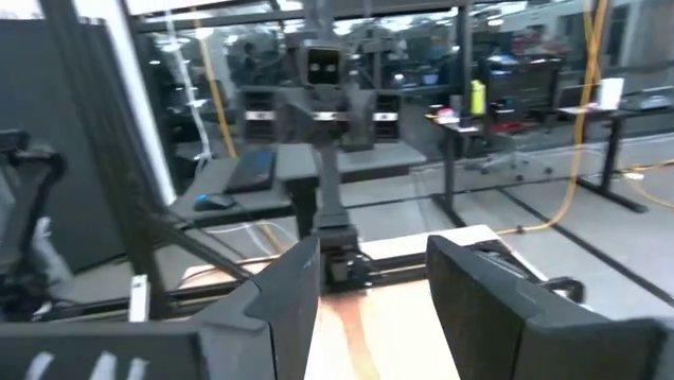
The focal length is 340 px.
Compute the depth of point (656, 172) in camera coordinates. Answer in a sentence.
As far as I can tell, point (656, 172) is 3.18 m from the camera.
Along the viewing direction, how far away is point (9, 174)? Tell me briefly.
The distance from the camera to point (9, 174) is 0.70 m.
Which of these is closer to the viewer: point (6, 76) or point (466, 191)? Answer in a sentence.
Of point (466, 191) and point (6, 76), the one nearer the lens is point (6, 76).
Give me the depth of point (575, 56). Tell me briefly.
Point (575, 56) sits 3.55 m from the camera.
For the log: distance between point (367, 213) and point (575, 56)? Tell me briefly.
Between point (367, 213) and point (575, 56), the distance is 2.84 m.
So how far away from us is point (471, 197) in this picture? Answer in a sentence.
From the viewpoint of this photo, point (471, 197) is 3.12 m away.
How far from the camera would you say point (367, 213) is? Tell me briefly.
The depth of point (367, 213) is 3.02 m.
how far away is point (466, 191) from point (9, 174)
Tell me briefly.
The distance separating point (9, 174) and point (466, 191) is roughly 3.19 m.
